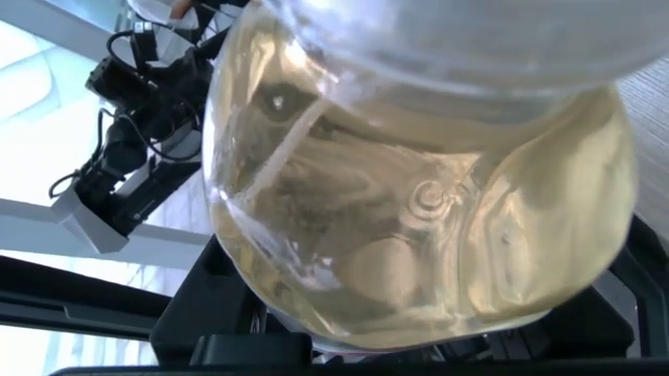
[request] So how far away from us is pixel <52, 41> in this picture?
[reply] 148 cm
[request] From this vantage point, how far off is pixel <69, 20>?
[reply] 149 cm
[request] quick q: pixel <99, 33> farther from cam than pixel <55, 282>? Reply YES or NO.
[reply] YES
[request] Please compute the straight-line distance between pixel <69, 20> and pixel <55, 282>.
[reply] 177 cm
[request] Please determine how far apart pixel <52, 41> and pixel <55, 98> are.
[reply] 27 cm
[request] Pixel <42, 27> closer than 70 cm to the lens? Reply YES or NO.
[reply] NO
[request] Tell me the distance from the viewpoint to pixel <89, 23>.
[reply] 154 cm
[request] camera to pixel <55, 98> distance pls
[reply] 143 cm
